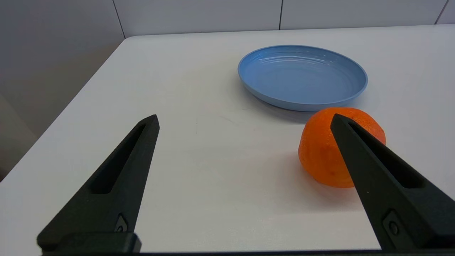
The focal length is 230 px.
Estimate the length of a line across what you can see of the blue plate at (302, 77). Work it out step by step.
True size ≈ 19.3 cm
Edges: (237, 69), (365, 87)
Size in pixels = √((365 − 237)² + (87 − 69)²) = 129 px
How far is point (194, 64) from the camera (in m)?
0.457
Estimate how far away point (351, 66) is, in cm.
37.8
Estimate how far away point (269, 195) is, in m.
0.231
